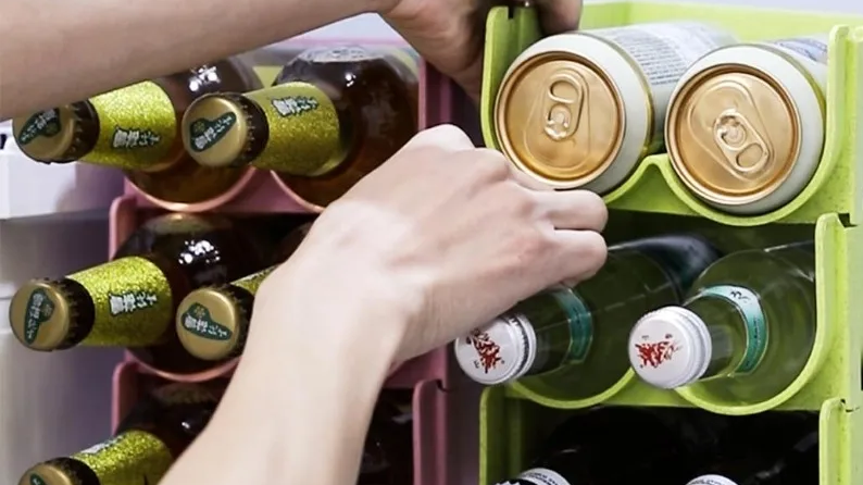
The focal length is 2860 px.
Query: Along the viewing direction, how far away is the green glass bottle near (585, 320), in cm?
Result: 113.2 cm
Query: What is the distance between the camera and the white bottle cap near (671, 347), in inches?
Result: 41.4 in
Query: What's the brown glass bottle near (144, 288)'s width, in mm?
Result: 58 mm
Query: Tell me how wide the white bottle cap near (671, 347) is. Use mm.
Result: 31 mm
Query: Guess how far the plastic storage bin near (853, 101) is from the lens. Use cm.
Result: 108.5 cm
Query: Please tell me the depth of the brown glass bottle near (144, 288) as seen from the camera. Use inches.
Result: 45.9 in
